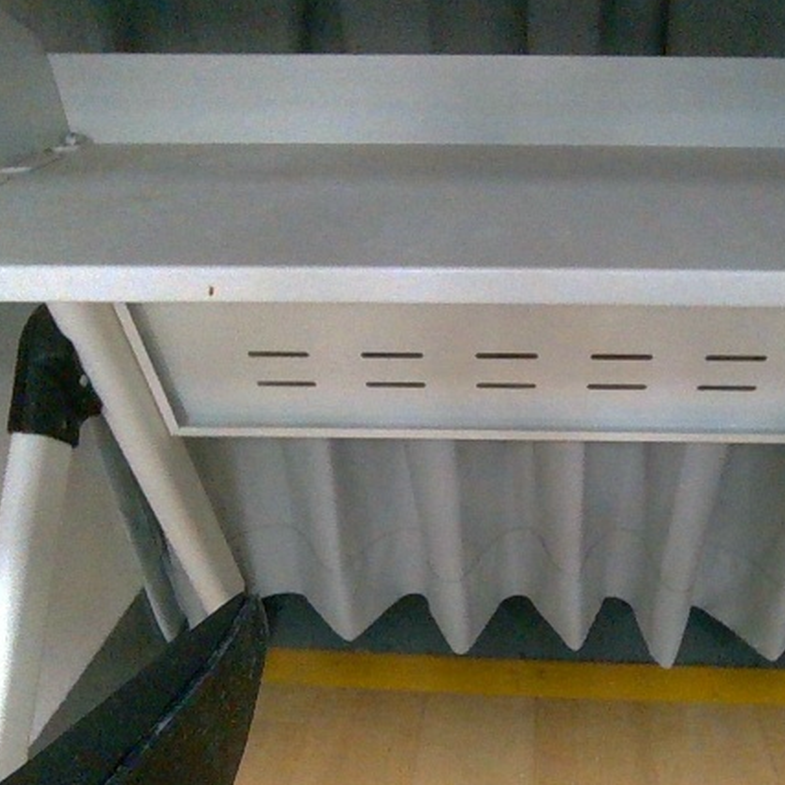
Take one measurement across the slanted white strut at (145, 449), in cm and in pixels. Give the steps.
Actual size ≈ 4.0 cm
Opposite edges: (127, 459), (173, 436)
Apparent size = √((173 - 127)² + (459 - 436)²) = 51 px
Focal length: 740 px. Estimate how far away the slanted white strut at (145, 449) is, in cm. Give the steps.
Distance = focal length · actual size / apparent size = 740 · 4.0 / 51 = 58.0 cm
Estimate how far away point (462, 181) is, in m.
0.508
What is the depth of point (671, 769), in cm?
74.9
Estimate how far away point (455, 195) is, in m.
0.478
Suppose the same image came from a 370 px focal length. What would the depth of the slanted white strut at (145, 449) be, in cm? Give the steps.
Distance = focal length · actual size / apparent size = 370 · 4.0 / 51 = 29.0 cm
